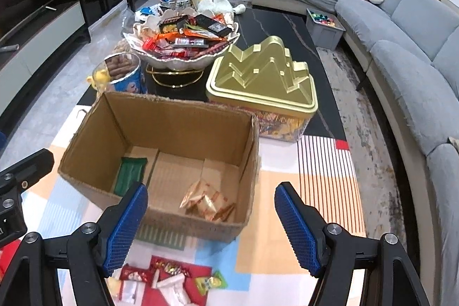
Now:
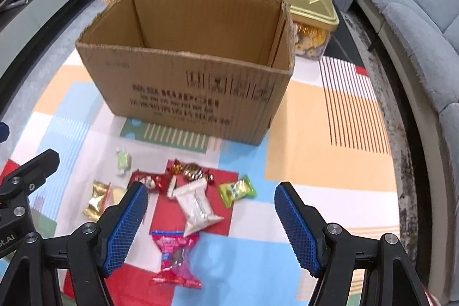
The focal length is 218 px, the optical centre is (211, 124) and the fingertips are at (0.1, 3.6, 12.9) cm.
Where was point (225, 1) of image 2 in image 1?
[195, 113]
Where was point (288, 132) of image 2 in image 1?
[260, 228]
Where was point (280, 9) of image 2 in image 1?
[250, 123]
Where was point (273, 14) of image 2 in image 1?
[244, 126]
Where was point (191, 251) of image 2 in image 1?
out of view
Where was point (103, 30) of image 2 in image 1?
[82, 147]
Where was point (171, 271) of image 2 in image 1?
out of view
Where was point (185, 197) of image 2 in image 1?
[166, 289]
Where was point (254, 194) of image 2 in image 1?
[225, 285]
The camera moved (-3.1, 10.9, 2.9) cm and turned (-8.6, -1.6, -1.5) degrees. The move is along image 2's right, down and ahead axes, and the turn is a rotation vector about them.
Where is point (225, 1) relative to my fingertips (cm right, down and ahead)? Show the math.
Same point in image 1: (195, 113)
Lens distortion: too large to triangulate
Depth by eye ≈ 26.4 cm
Right of the camera ≈ 1.9 cm
Down from the camera ≈ -16.9 cm
From the fingertips = (right, down, depth) − fingertips = (1.9, -16.9, 26.4) − (0.1, 3.6, 12.9) = (1.8, -20.5, 13.5) cm
Between the fingers? no
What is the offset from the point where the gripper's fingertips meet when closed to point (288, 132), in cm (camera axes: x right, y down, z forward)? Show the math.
Same point in image 1: (260, 228)
Lens distortion: too large to triangulate
Depth by eye ≈ 31.4 cm
Right of the camera ≈ 11.7 cm
Down from the camera ≈ 1.1 cm
From the fingertips = (right, down, depth) − fingertips = (11.7, 1.1, 31.4) − (0.1, 3.6, 12.9) = (11.6, -2.5, 18.5) cm
Between the fingers? no
